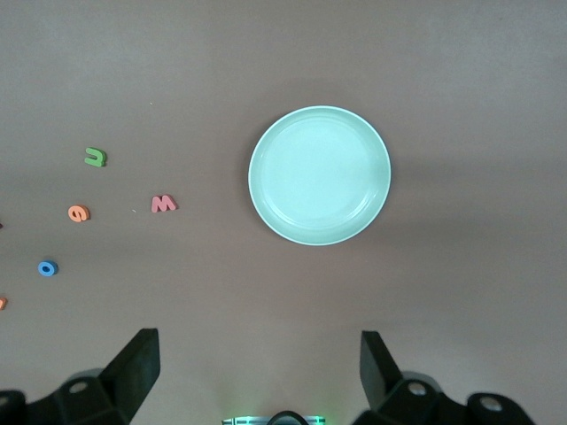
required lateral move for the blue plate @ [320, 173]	right
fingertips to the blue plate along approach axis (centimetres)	34
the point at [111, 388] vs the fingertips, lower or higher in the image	lower
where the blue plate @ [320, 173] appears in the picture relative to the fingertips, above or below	above
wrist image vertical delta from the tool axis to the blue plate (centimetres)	8 up
